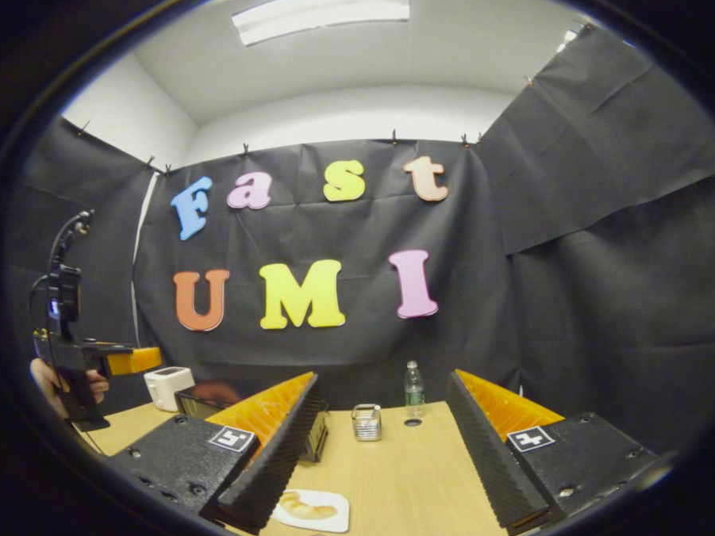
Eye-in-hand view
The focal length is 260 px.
How far does the small metal holder lie from the point of view of this shot? 59.0 cm
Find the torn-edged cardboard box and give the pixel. not in view
